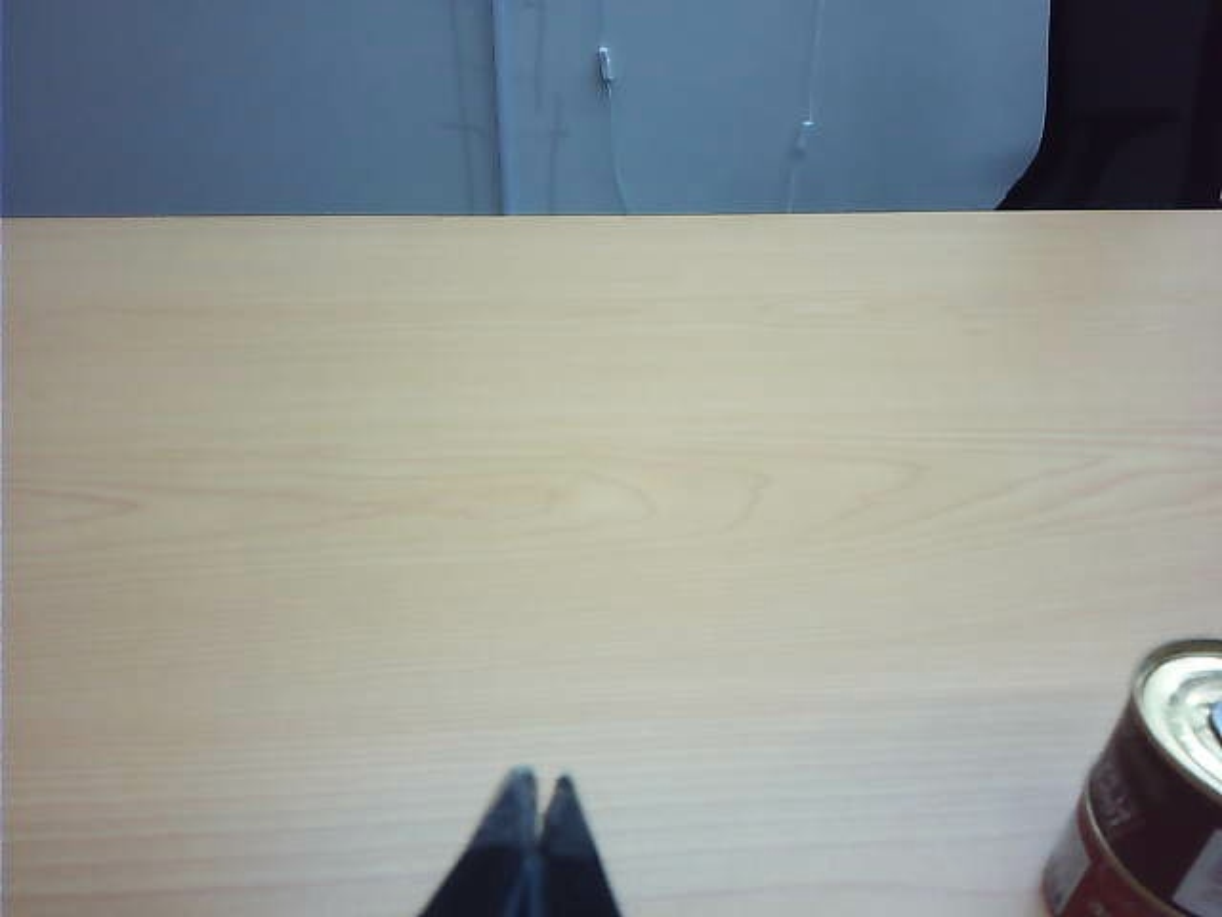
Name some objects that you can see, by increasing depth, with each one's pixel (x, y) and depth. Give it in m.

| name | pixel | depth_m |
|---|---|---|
| dark red tin can | [1142, 837] | 0.190 |
| black chair | [1133, 119] | 1.365 |

